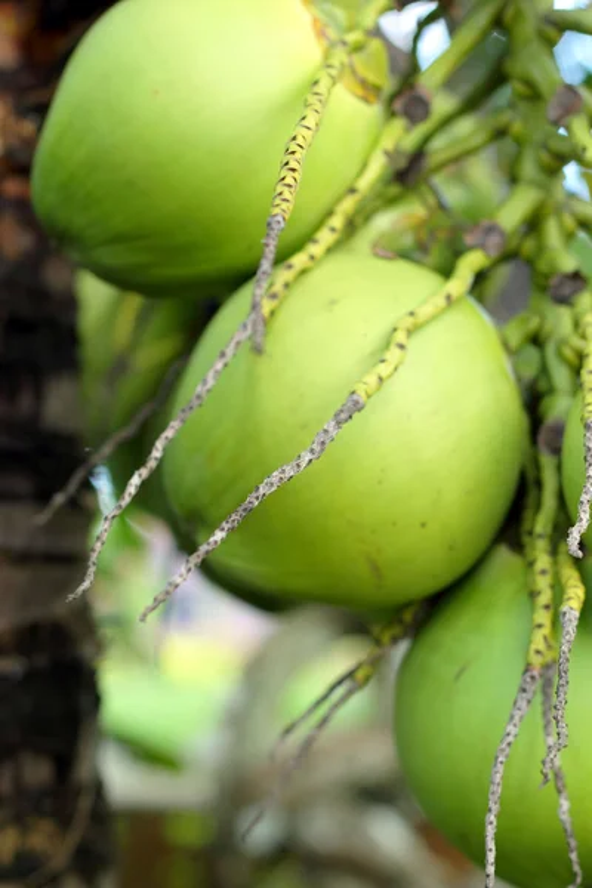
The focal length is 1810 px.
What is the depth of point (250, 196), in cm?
89.6
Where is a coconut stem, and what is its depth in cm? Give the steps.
Pixel: (327, 429)
Edge pixels: (141, 616), (490, 261)
Apparent size = sqrt((490 - 141)^2 + (616 - 261)^2) = 498 px
True size: about 22.9 cm
Distance from the camera = focal length * true size / apparent size = 1810 * 22.9 / 498 = 83.2 cm
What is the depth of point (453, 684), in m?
0.889
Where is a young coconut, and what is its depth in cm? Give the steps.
Pixel: (375, 463)
Edge pixels: (209, 561), (496, 333)
Apparent size = sqrt((496 - 209)^2 + (561 - 333)^2) = 367 px
True size: about 17.6 cm
Distance from the camera = focal length * true size / apparent size = 1810 * 17.6 / 367 = 86.8 cm
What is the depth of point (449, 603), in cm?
93.2
